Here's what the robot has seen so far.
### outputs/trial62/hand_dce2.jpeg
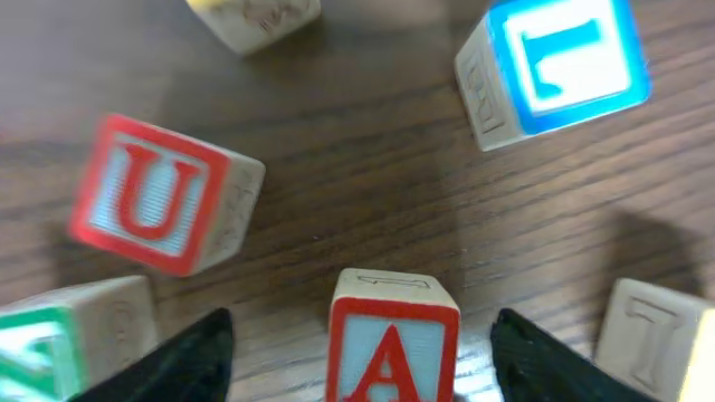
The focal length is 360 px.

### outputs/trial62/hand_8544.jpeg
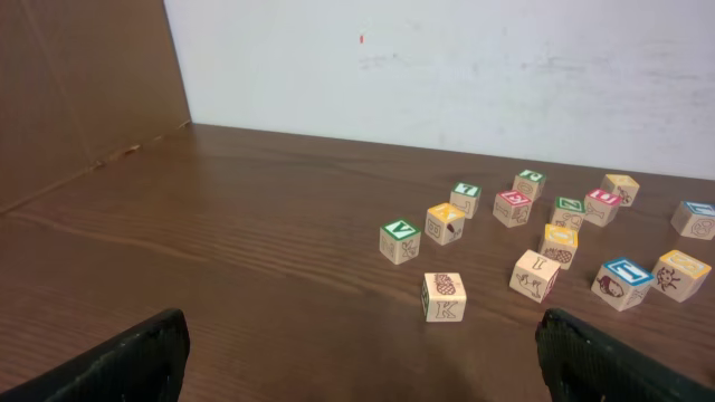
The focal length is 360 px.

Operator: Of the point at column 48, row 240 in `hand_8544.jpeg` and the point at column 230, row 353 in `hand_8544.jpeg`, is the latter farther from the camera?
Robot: No
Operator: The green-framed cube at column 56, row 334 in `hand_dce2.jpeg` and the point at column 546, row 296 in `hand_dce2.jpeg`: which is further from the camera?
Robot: I'd go with the point at column 546, row 296 in `hand_dce2.jpeg`.
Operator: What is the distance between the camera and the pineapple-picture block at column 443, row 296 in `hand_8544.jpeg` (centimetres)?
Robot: About 28.8 centimeters.
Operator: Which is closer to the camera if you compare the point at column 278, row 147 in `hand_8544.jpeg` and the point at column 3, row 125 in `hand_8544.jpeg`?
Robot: The point at column 3, row 125 in `hand_8544.jpeg` is the nearer one.
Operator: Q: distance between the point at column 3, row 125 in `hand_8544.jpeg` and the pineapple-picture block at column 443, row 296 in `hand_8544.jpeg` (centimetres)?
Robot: Estimated: 54.3 centimeters.
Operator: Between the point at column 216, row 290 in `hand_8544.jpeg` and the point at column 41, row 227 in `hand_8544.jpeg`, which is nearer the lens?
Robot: The point at column 216, row 290 in `hand_8544.jpeg`, it seems.
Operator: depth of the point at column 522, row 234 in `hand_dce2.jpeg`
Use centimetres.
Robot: I'd estimate 11.1 centimeters.
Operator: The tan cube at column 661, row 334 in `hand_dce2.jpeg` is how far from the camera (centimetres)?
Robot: Depth: 9.0 centimeters.
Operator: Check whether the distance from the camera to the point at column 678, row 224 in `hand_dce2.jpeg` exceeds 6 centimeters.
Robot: Yes
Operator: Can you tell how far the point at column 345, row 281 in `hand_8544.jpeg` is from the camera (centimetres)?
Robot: Approximately 34.4 centimeters.
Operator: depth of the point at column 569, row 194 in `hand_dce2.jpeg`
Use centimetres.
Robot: Depth: 11.1 centimeters.
